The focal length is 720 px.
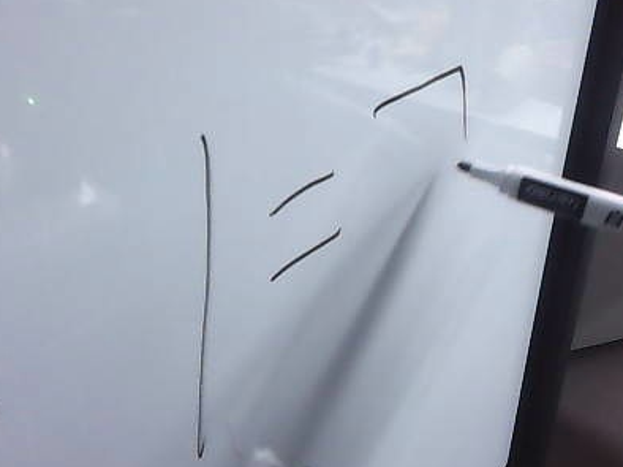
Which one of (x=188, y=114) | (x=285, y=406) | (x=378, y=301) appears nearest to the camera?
(x=188, y=114)

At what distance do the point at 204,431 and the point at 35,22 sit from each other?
16.2cm

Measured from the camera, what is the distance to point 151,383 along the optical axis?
0.244 metres

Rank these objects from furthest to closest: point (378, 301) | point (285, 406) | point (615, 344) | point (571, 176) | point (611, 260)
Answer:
1. point (615, 344)
2. point (611, 260)
3. point (571, 176)
4. point (378, 301)
5. point (285, 406)

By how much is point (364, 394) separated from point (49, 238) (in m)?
0.203

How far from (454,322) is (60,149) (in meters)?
0.270

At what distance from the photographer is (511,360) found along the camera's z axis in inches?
19.42

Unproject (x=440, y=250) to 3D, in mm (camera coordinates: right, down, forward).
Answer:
(65, 9, 359)

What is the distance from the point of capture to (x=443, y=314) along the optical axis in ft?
1.276

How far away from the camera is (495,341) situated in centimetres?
46.0

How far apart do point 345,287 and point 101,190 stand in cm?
13.3

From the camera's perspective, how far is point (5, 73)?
17.0 centimetres

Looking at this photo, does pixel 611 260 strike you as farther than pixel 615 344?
No

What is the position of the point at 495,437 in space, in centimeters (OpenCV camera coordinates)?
(13.6, 15.1, 53.0)

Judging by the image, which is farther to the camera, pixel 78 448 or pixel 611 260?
pixel 611 260

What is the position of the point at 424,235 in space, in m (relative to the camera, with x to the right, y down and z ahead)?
(0.054, 0.001, 0.340)

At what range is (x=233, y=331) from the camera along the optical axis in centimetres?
26.5

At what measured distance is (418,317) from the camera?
0.368m

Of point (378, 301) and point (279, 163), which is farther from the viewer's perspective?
point (378, 301)

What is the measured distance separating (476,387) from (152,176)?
1.039 ft

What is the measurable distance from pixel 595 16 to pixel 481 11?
119 millimetres

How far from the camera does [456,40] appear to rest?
11.76 inches

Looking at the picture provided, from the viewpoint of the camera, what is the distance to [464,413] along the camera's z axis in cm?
46.5
